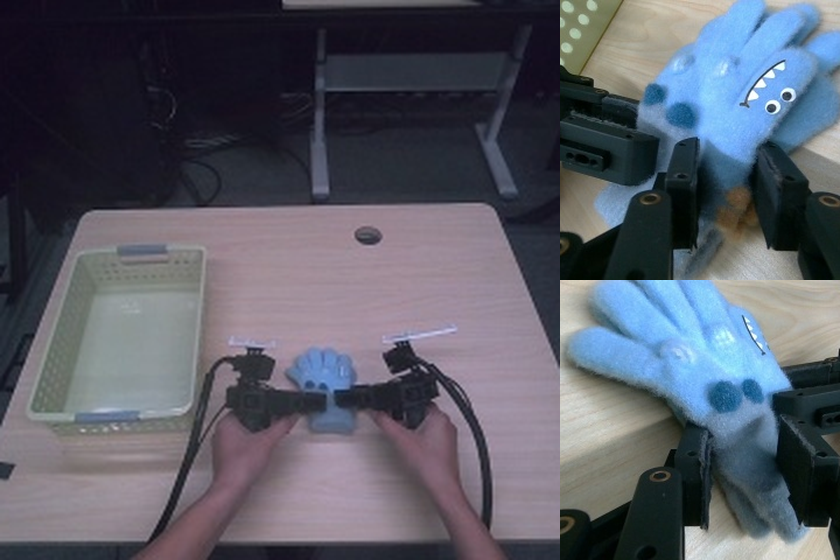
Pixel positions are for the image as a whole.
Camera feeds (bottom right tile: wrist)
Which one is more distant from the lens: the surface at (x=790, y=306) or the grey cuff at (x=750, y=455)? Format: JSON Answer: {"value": "surface at (x=790, y=306)"}
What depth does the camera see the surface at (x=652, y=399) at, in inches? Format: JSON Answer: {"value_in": 4.2}
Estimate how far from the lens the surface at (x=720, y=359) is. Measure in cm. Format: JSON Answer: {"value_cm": 9.7}
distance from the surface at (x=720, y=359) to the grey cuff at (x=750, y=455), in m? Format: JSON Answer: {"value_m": 0.038}
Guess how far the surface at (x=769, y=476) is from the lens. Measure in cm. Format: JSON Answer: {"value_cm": 9.1}
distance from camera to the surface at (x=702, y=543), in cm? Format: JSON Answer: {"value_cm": 10.0}
